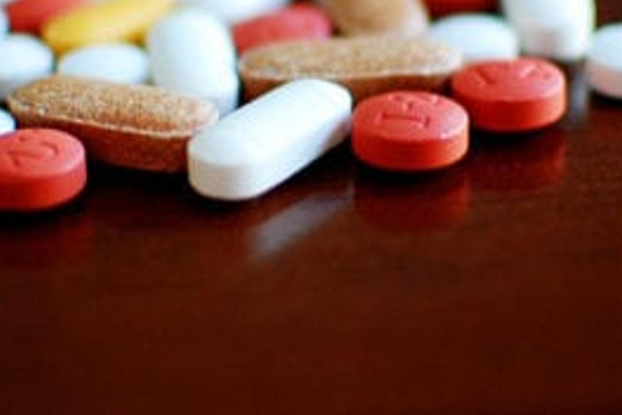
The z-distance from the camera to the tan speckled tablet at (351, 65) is 228mm.
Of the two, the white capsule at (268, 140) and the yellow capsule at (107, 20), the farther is the yellow capsule.
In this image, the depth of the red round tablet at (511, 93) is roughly 222mm.
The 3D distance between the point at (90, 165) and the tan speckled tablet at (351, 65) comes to 25mm.
